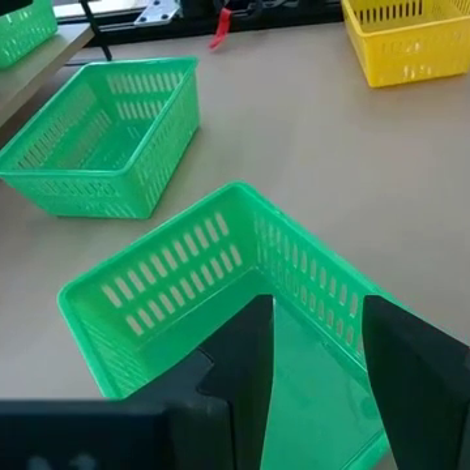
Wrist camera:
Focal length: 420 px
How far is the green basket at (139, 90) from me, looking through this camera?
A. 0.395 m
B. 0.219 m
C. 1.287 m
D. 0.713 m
A.
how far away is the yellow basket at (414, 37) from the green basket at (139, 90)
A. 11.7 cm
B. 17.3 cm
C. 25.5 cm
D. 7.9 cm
C.
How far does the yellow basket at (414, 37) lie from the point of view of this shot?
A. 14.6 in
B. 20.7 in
A.
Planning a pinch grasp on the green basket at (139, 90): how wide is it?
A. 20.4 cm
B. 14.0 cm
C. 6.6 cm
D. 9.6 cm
B.
